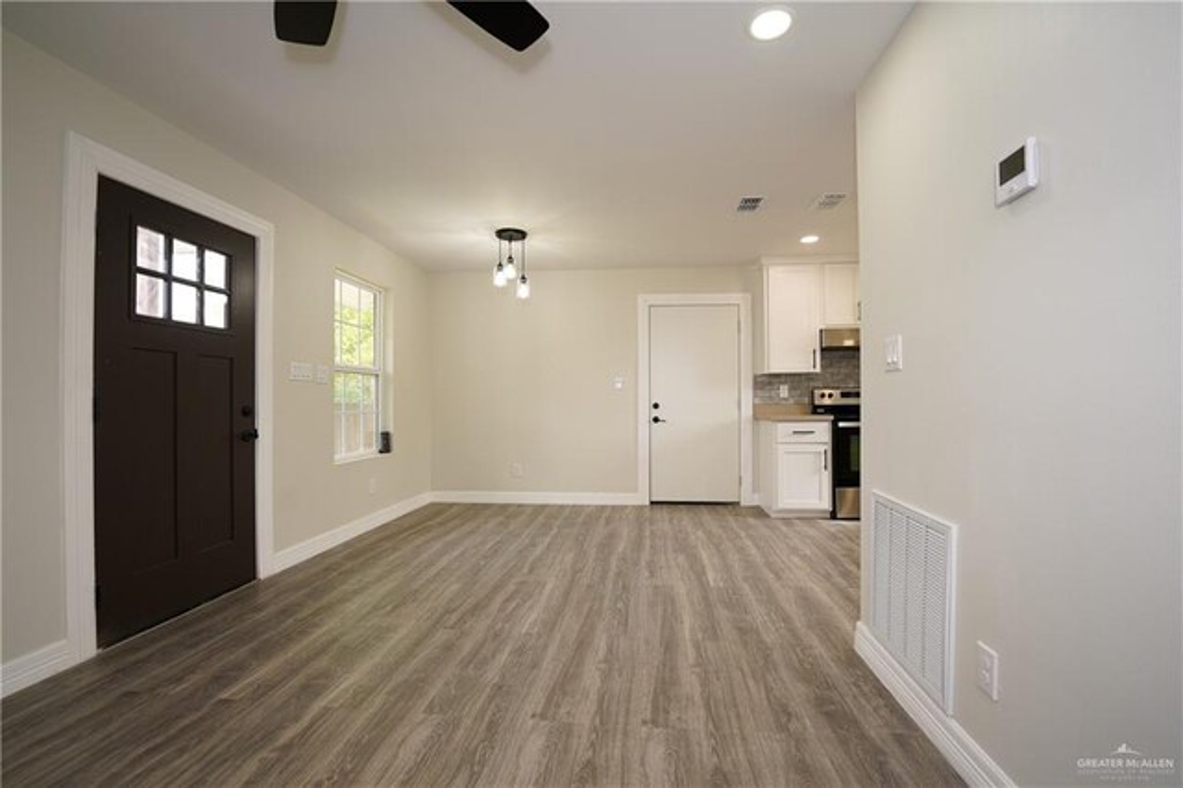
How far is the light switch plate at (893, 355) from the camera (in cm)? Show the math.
Opposite edges: (894, 334), (894, 371)
Physical span: about 13.7 cm
Apparent span = 371 - 334 = 37 px
Focal length: about 510 px
Depth = focal length * physical span / apparent span = 510 * 13.7 / 37 = 188.8 cm
